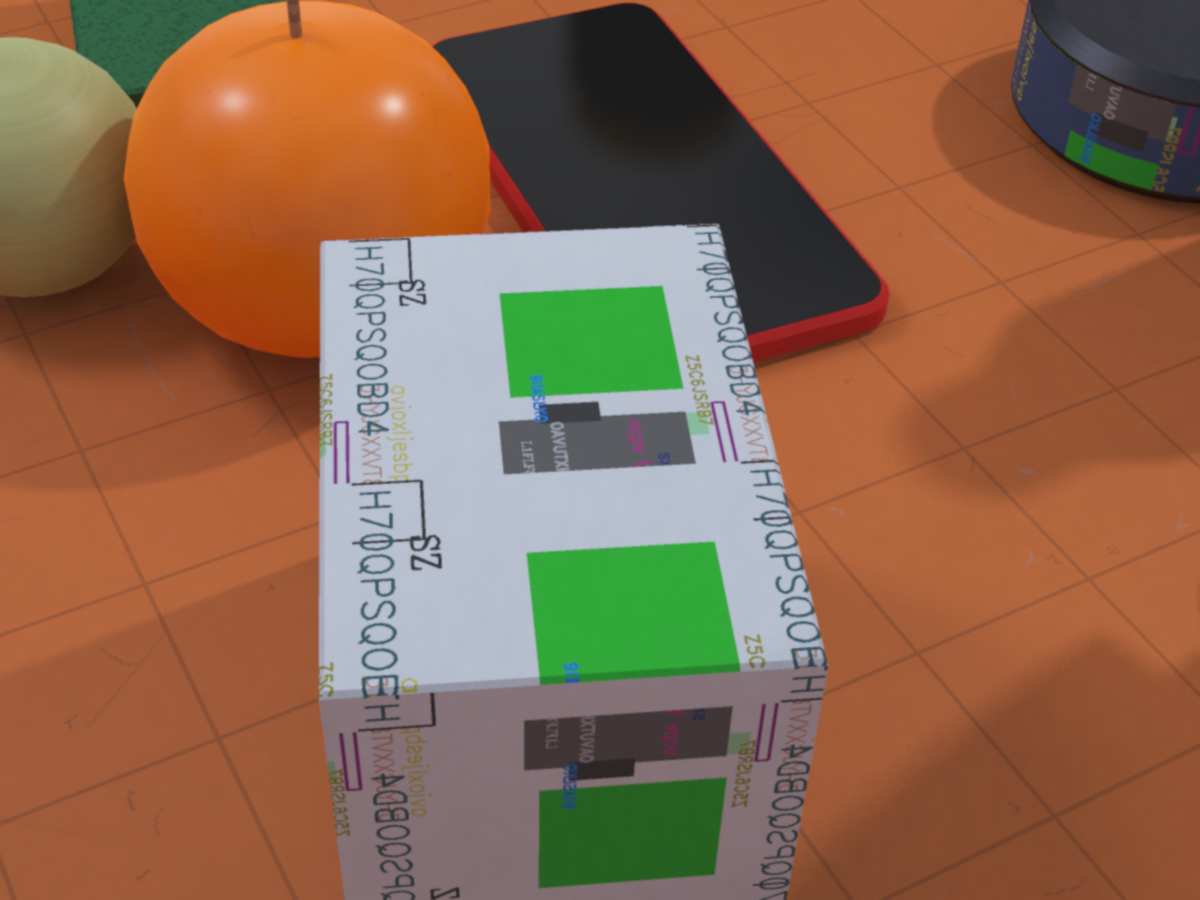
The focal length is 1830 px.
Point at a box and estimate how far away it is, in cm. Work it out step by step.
Location: (556, 574)
Opposite edges: (319, 561), (801, 561)
Span in the image = 801 - 319 = 482 px
Real span ≈ 6.9 cm
Depth = focal length · real span / span in the image = 1830 · 6.9 / 482 = 26.2 cm
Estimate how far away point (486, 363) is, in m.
0.293
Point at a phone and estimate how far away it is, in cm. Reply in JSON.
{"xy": [659, 158], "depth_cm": 45.1}
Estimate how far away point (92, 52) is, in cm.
44.8
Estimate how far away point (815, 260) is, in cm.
42.4
